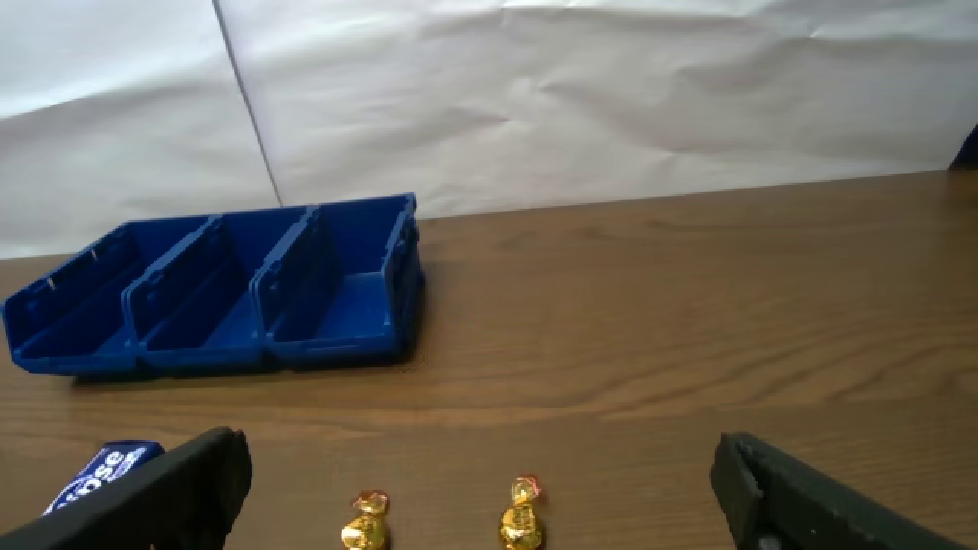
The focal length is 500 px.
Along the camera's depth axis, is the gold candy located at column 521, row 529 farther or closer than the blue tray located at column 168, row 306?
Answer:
closer
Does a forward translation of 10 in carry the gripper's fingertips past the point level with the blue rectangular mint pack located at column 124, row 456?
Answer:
yes
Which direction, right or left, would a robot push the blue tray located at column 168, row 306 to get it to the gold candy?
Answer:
right
